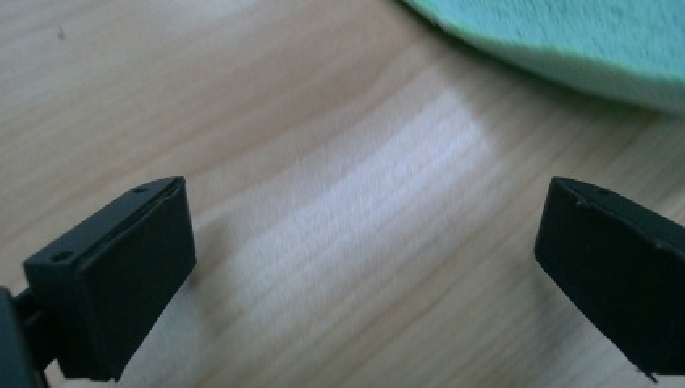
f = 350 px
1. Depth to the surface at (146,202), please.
~7.0 cm
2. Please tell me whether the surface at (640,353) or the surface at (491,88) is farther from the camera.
the surface at (491,88)
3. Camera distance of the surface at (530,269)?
~9.9 cm
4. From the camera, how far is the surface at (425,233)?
~10.3 cm
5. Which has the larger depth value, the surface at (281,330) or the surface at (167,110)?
the surface at (167,110)
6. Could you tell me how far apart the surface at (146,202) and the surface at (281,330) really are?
~4.8 cm
